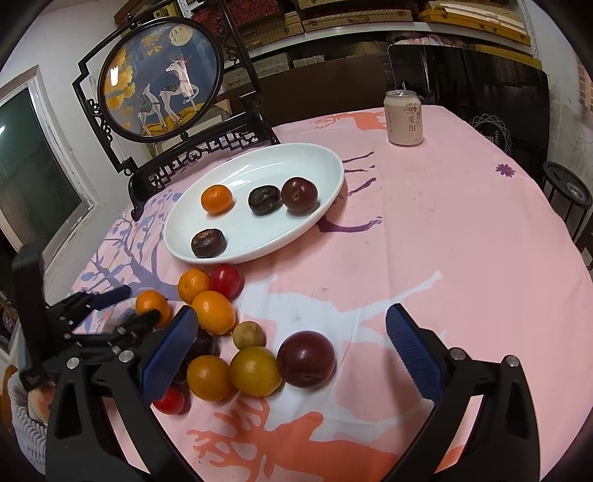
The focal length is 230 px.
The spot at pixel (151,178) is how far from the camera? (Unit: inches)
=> 18.9
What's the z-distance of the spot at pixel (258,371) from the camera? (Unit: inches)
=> 5.0
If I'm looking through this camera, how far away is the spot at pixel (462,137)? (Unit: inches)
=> 11.6
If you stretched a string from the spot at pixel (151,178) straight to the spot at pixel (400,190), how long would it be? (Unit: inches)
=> 21.5
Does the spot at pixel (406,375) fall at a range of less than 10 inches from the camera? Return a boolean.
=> True
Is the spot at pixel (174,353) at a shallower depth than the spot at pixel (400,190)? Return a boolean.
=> True
